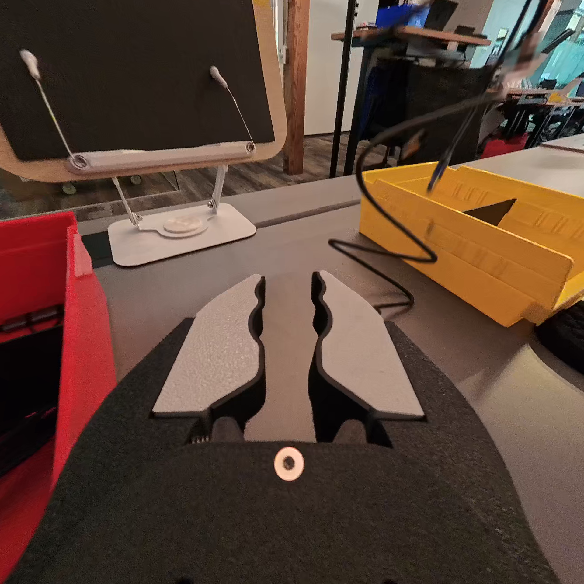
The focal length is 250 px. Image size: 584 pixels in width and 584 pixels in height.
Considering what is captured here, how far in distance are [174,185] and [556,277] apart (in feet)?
10.246

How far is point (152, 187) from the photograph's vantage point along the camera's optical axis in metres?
2.630

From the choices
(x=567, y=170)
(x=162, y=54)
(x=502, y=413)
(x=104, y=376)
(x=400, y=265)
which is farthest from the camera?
(x=567, y=170)

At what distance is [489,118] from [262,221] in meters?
5.640

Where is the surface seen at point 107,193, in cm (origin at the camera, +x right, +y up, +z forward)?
(-186.0, 99.7, 247.4)

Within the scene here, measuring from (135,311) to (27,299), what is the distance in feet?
0.338

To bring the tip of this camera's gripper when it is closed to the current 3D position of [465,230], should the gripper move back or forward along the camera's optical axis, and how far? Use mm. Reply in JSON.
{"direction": "forward", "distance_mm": 140}

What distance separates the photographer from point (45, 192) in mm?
2354

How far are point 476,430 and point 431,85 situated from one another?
5.135 feet

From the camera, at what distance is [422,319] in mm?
294

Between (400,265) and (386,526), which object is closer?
(386,526)

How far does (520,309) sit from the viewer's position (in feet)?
0.867

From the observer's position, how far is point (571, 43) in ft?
13.592

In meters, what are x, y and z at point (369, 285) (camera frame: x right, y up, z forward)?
(0.108, 0.010, 0.340)

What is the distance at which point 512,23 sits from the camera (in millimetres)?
4960

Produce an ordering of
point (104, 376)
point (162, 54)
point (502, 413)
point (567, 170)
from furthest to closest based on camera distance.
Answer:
1. point (567, 170)
2. point (162, 54)
3. point (502, 413)
4. point (104, 376)

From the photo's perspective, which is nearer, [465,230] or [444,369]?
[444,369]

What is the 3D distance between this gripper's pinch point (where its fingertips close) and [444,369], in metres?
0.201

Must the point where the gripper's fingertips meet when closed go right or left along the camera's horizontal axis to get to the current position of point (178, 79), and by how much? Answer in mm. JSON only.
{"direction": "left", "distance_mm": 131}

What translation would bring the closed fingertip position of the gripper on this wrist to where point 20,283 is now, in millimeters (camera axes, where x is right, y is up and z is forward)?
(-276, 0, 106)

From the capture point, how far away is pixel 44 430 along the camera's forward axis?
0.179 meters

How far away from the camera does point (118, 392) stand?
0.066 m

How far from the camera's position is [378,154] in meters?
4.019

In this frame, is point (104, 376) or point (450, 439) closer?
point (450, 439)

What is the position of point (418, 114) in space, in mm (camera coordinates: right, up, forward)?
(595, 836, 1154)

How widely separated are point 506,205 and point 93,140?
565mm

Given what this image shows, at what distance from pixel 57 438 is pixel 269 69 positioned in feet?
1.439
